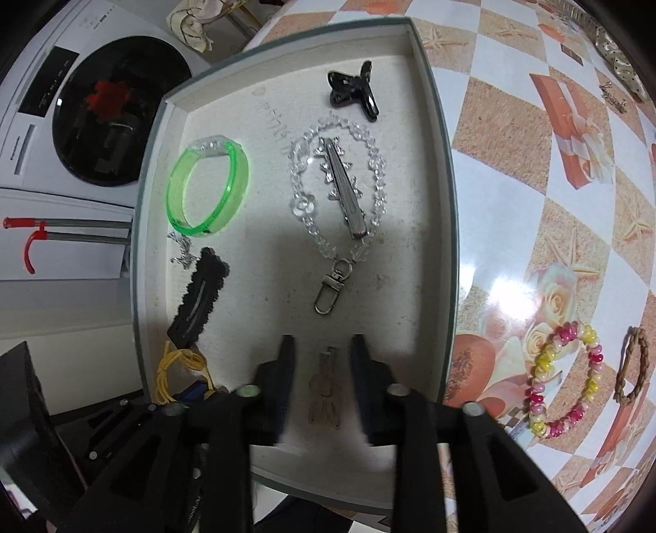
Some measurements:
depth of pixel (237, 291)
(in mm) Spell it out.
One hundred fifty-five millimetres.

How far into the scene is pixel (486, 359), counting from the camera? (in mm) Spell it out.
One hundred nine millimetres.

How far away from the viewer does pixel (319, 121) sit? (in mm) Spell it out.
One hundred thirty-three millimetres.

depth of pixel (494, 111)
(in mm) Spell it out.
One hundred millimetres.

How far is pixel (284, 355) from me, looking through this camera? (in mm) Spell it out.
One hundred six millimetres.

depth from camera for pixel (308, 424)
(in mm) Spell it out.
One hundred forty-two millimetres.

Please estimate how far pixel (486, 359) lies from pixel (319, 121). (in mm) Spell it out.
One hundred sixty-seven millimetres.

